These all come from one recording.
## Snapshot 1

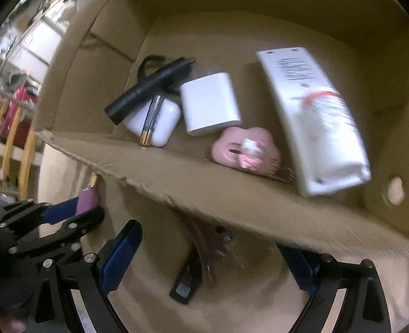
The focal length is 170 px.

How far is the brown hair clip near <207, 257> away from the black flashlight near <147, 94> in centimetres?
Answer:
13.0 cm
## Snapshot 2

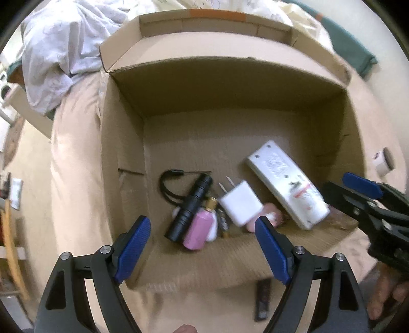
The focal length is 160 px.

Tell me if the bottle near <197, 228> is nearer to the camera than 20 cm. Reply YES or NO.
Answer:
YES
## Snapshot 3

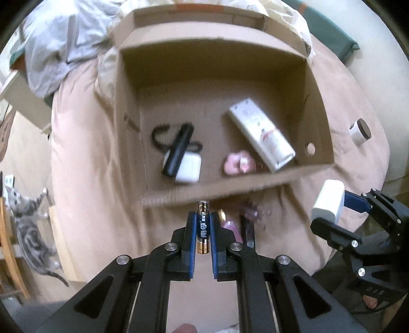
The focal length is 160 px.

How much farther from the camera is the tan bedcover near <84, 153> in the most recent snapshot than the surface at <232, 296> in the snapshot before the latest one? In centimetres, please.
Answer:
6.1 cm
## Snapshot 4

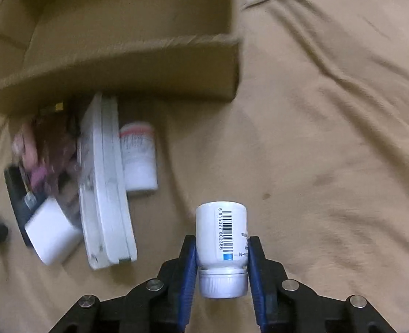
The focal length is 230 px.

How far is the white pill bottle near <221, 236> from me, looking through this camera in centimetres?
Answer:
10.8 cm
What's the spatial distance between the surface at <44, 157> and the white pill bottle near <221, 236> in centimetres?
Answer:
17.0 cm
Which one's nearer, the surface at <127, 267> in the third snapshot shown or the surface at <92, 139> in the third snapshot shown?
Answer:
the surface at <127, 267> in the third snapshot shown
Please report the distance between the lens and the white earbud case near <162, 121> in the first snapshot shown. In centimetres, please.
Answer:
12.6 cm
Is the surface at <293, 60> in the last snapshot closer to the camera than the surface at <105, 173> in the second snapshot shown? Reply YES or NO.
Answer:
NO
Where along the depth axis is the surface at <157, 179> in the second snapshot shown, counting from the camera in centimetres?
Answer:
19.6 cm
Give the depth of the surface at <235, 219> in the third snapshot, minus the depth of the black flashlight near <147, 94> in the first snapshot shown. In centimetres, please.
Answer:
11.2 cm
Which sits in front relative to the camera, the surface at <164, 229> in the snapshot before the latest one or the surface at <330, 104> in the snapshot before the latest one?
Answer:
the surface at <164, 229> in the snapshot before the latest one
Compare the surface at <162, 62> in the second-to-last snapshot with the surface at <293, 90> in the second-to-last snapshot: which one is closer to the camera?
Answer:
the surface at <162, 62> in the second-to-last snapshot
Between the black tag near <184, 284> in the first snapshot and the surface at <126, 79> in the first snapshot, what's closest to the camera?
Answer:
the black tag near <184, 284> in the first snapshot
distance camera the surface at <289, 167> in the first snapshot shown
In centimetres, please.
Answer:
11.2 cm
